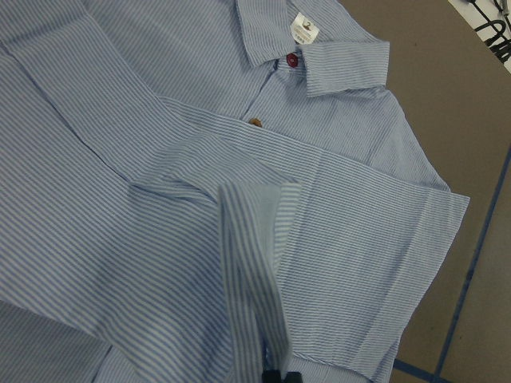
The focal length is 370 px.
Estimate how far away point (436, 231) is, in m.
0.40
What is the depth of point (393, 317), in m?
0.38
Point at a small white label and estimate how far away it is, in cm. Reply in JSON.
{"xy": [304, 31], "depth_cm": 33.9}
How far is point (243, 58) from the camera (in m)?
0.31
